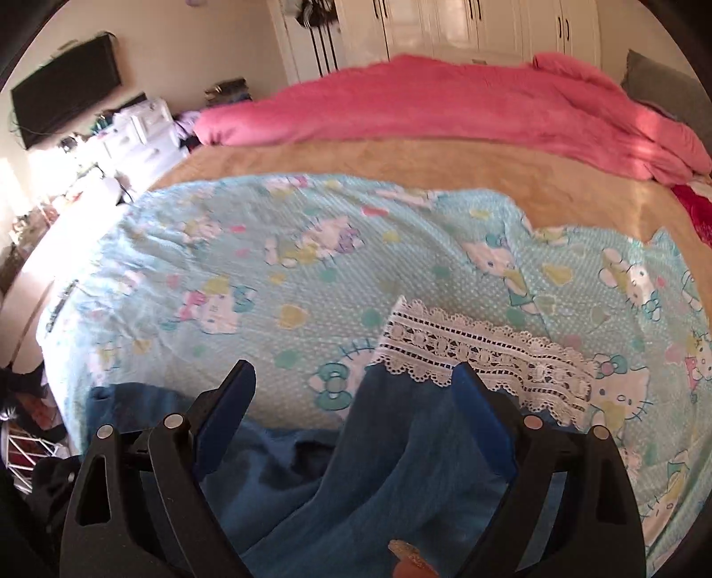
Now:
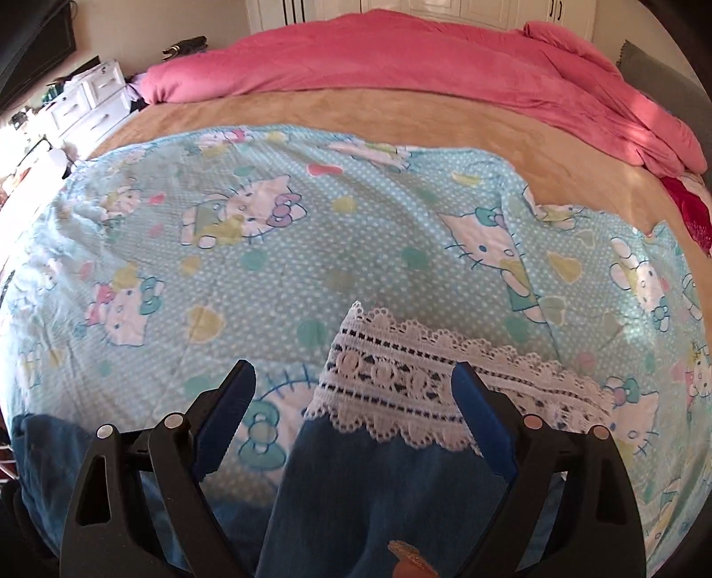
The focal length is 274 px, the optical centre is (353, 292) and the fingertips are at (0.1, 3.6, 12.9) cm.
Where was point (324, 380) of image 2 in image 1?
[381, 342]
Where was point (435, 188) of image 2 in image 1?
[456, 222]
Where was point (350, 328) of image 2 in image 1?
[398, 312]
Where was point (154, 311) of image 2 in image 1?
[247, 310]
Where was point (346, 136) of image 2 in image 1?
[388, 184]
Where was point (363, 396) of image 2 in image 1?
[406, 352]
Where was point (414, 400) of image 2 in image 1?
[439, 357]
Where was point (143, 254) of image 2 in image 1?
[231, 270]
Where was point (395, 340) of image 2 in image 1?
[426, 319]
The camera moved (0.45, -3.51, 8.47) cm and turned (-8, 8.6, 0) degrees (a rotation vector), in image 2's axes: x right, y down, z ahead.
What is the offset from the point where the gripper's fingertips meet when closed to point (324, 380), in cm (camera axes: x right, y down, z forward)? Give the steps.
Match in image 1: (381, 342)
Lens distortion: small
Corrected for the turn = (381, 342) rotated by (8, -8.6, 0) degrees = (340, 303)
Disparity in y = 303 − 380 = -77 px
Pixels from centre = 303 − 292 = 11 px
Depth = (focal length × move down − pixels from centre × move ahead) / disparity = (274 × (-3.51) − 11 × 8.47) / (-77) = (-961.74 − 93.17) / (-77) = -1054.91 / (-77) = 13.7 cm
Right of the camera ≈ -1.5 cm
Down from the camera ≈ 4.7 cm
Offset = (right, down, depth) − fingertips = (-1.5, 4.7, 13.7) − (0.1, 3.6, 12.9) = (-1.6, 1.1, 0.8) cm
Would closing now pinch that exact spot? maybe
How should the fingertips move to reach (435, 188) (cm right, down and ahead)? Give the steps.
Match in image 1: (456, 222)
Lens distortion: too large to triangulate
Estimated depth ≈ 23.4 cm
Right of the camera ≈ 7.7 cm
Down from the camera ≈ -9.7 cm
Offset = (right, down, depth) − fingertips = (7.7, -9.7, 23.4) − (0.1, 3.6, 12.9) = (7.6, -13.3, 10.5) cm
Would closing now pinch that exact spot? no
